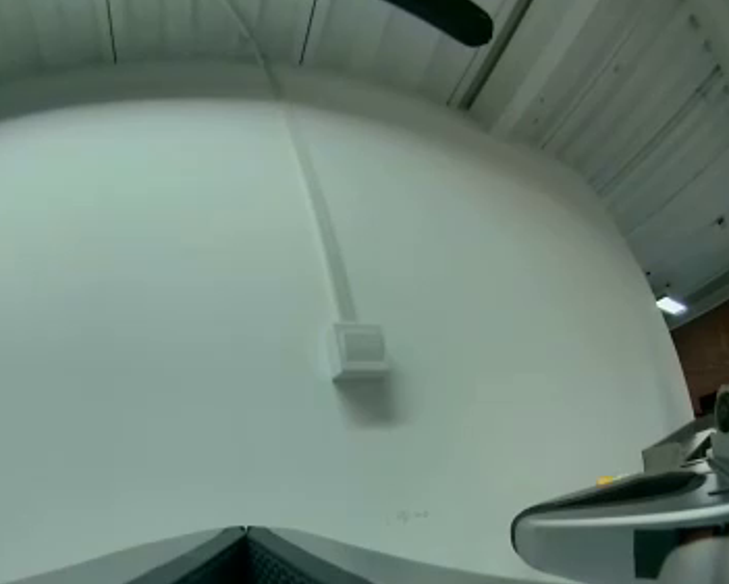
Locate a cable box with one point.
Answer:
[358,350]

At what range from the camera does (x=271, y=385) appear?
1.456ft

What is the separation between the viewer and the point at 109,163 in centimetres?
56.5

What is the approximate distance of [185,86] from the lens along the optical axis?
86.2 cm

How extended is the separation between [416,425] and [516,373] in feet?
1.035

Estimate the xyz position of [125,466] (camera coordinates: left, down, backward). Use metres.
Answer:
(0.303, 0.223, -0.283)

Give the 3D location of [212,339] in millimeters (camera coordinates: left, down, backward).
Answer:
(230, 68, -442)

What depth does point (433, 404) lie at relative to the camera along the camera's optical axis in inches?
22.07

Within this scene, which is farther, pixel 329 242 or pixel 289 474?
pixel 329 242

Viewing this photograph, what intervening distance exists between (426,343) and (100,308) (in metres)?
0.593

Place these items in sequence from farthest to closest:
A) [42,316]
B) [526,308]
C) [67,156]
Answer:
[526,308], [67,156], [42,316]

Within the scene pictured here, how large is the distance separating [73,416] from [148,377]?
0.128 metres

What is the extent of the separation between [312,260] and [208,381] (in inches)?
12.25

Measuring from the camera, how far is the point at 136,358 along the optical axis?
1.214 feet

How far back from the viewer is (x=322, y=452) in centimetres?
42.4

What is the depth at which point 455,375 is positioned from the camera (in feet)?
2.039

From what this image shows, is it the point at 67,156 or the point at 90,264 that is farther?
the point at 67,156

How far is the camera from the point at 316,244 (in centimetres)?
64.7
